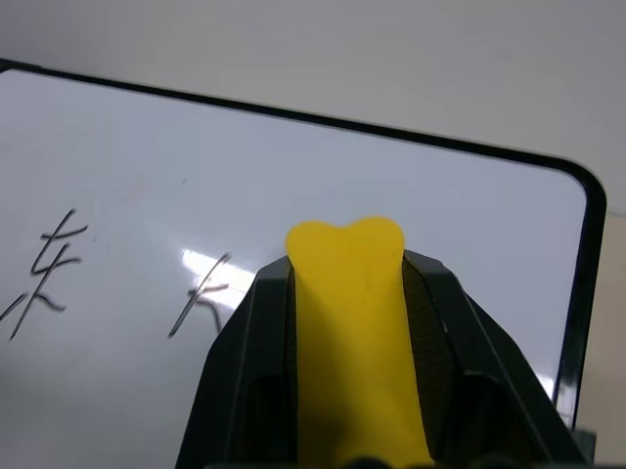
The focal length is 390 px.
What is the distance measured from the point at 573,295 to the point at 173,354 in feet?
0.370

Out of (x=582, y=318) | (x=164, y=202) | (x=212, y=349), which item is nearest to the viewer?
(x=212, y=349)

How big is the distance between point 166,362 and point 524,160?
13.4 centimetres

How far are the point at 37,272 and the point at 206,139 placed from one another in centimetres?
7.7

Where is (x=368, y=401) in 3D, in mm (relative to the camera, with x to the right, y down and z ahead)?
(13, 36, 83)

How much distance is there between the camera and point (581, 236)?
0.108 meters

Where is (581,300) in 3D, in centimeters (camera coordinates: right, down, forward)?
(7.2, 1.7, 10.1)

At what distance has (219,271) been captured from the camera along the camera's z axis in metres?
0.122

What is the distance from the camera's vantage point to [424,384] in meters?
0.078

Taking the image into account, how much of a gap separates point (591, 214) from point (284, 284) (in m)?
0.092

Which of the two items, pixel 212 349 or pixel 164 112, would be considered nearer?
pixel 212 349

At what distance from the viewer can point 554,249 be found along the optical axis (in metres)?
0.102

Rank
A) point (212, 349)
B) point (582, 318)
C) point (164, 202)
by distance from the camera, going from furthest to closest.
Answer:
point (164, 202) → point (582, 318) → point (212, 349)

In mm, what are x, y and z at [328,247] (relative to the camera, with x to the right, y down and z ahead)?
(5, 3, 98)

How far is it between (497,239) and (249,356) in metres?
0.079

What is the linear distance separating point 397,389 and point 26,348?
0.391 feet

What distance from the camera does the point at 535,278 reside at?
10.0 cm

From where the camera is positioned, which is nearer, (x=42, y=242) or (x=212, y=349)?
(x=212, y=349)

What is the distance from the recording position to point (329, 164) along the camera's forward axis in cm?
12.9

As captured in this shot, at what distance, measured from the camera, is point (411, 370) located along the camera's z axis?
8.5cm

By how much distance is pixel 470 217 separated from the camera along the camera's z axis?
112 millimetres

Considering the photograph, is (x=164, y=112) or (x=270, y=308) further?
(x=164, y=112)

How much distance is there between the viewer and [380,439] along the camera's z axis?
3.15 inches
